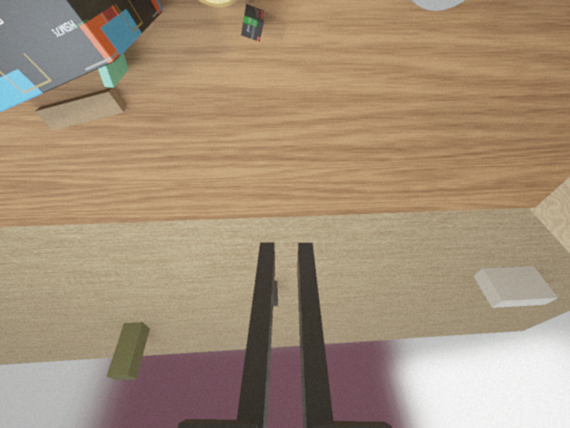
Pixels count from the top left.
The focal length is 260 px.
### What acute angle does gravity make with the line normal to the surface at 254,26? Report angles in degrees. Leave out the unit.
1

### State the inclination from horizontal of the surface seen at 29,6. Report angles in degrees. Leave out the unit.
0

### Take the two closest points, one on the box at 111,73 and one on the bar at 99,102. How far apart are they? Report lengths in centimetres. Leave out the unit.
3.3

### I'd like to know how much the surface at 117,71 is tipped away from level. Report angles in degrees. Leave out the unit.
90

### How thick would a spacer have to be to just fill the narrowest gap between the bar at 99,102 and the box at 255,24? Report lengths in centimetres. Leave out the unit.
21.1

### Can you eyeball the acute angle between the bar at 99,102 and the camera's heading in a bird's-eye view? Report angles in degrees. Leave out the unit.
81

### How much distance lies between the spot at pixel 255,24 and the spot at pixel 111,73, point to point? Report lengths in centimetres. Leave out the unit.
18.6

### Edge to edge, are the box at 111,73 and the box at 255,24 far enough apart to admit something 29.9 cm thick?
no

